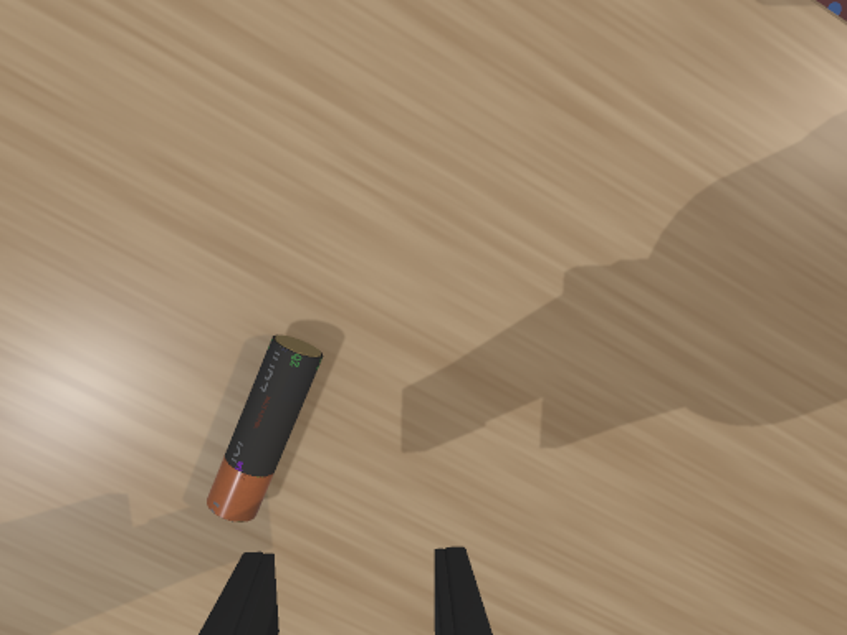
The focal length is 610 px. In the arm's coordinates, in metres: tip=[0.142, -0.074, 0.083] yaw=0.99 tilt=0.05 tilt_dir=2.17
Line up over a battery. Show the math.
Battery: pixel (263, 429)
Where the gripper would land: (365, 474)
Offset right in the image ≈ -0.025 m
Offset up in the image ≈ 0.020 m
Image right, in the arm's axes = (cos(yaw), sin(yaw)) = (cos(0.99), sin(0.99)) = (0.549, 0.836)
Image up, in the arm's axes = (-sin(yaw), cos(yaw)) = (-0.836, 0.549)
Move = offset right × image right + offset up × image up = -0.025 × (0.549, 0.836) + 0.020 × (-0.836, 0.549) = (-0.030, -0.010) m
Target = tip + move = (0.142, -0.074) + (-0.030, -0.010) = (0.112, -0.084) m
Distance to move = √((-0.030)² + (-0.010)²) = 0.032 m
Already lined up (within 0.02 m)? 0.032 ≥ 0.02, so no
